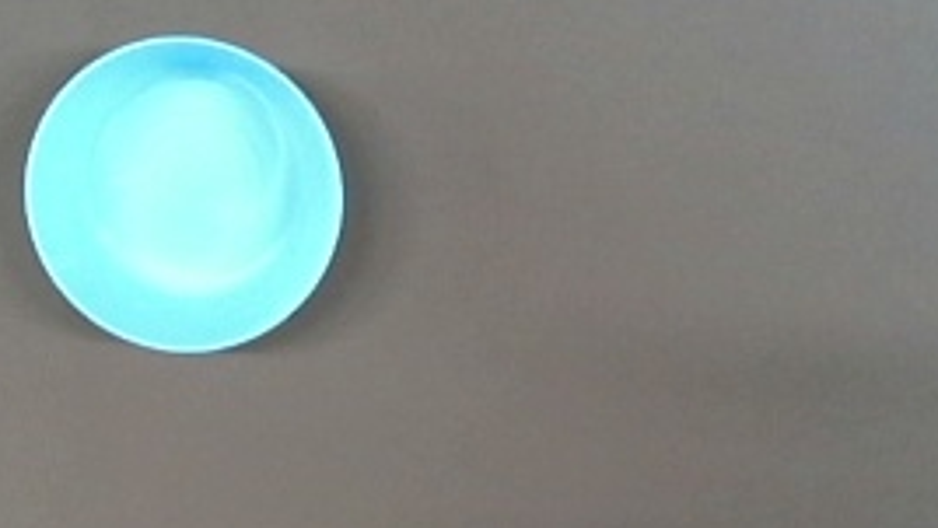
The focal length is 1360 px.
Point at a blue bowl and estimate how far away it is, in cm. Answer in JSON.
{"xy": [187, 197], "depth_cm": 55.4}
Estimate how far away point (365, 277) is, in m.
0.567
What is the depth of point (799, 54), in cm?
54.4
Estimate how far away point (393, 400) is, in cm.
58.3
